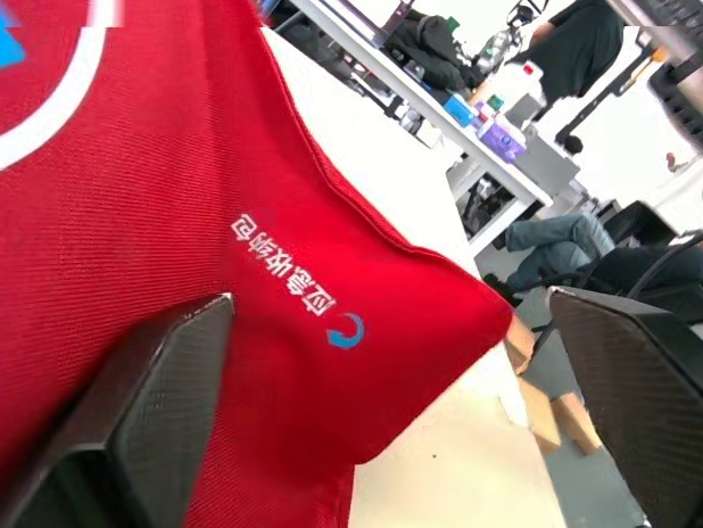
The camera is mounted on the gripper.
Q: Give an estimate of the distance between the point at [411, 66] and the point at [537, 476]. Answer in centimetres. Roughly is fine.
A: Around 108 centimetres
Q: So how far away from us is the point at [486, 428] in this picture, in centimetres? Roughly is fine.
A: Around 22 centimetres
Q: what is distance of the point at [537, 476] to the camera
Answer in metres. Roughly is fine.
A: Around 0.21 metres
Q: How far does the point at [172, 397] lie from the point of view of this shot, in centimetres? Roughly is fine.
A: Around 7 centimetres
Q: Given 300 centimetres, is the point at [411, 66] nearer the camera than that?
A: Yep
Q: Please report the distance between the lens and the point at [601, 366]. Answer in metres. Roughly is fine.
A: Around 0.08 metres
